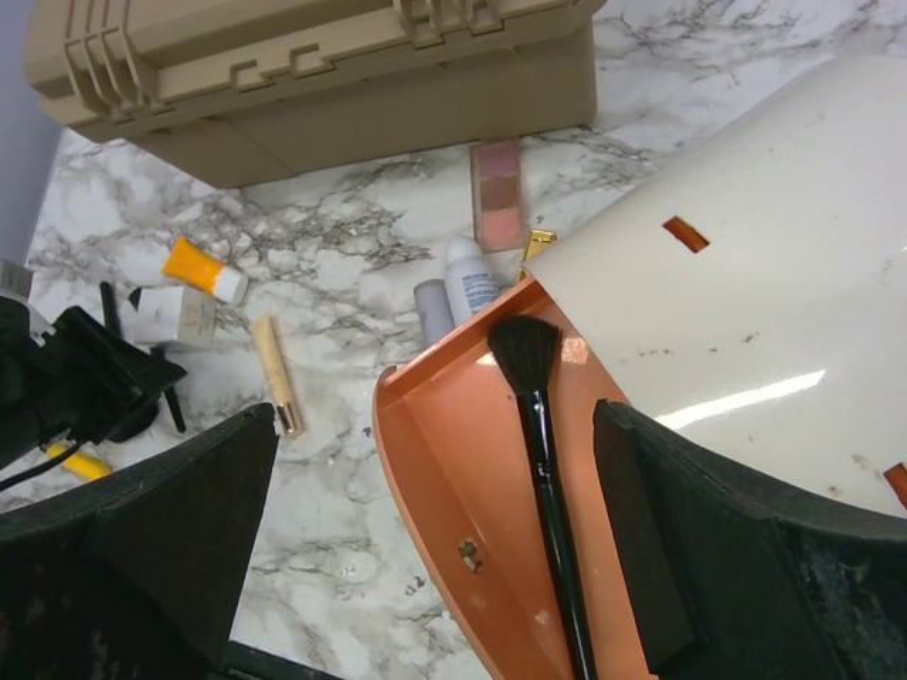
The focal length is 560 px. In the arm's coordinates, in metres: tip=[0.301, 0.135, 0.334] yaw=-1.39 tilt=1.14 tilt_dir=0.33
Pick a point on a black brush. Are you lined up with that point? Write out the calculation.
Black brush: pixel (525, 343)
Where the gripper would land if lowered straight down: (530, 445)
Offset right in the picture ~ 0.002 m
Offset up in the picture ~ 0.048 m
Picture right, in the arm's axes = (cos(yaw), sin(yaw)) = (cos(-1.39), sin(-1.39)) = (0.180, -0.984)
Picture up, in the arm's axes = (-sin(yaw), cos(yaw)) = (0.984, 0.180)
Move = offset right * picture right + offset up * picture up = 0.002 * (0.180, -0.984) + 0.048 * (0.984, 0.180) = (0.048, 0.007) m
New position = tip + move = (0.301, 0.135) + (0.048, 0.007) = (0.349, 0.142) m
Length of the move = sqrt(0.048**2 + 0.007**2) = 0.049 m
Lined up (within 0.02 m)? 0.049 >= 0.02, so no
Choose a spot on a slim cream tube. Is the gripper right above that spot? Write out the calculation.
Slim cream tube: pixel (262, 326)
Where the gripper would land if lowered straight down: (530, 445)
Offset right in the picture ~ -0.294 m
Offset up in the picture ~ 0.135 m
Picture right, in the arm's axes = (cos(yaw), sin(yaw)) = (cos(-1.39), sin(-1.39)) = (0.180, -0.984)
Picture up, in the arm's axes = (-sin(yaw), cos(yaw)) = (0.984, 0.180)
Move = offset right * picture right + offset up * picture up = -0.294 * (0.180, -0.984) + 0.135 * (0.984, 0.180) = (0.080, 0.314) m
New position = tip + move = (0.301, 0.135) + (0.080, 0.314) = (0.381, 0.449) m
Length of the move = sqrt(0.080**2 + 0.314**2) = 0.324 m
Lined up (within 0.02 m)? 0.324 >= 0.02, so no
